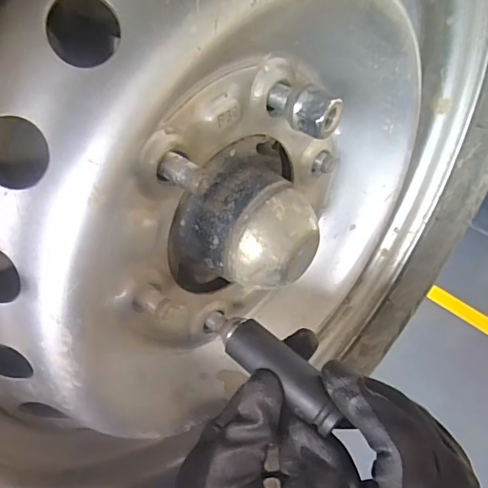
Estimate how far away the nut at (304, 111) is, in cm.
22.4
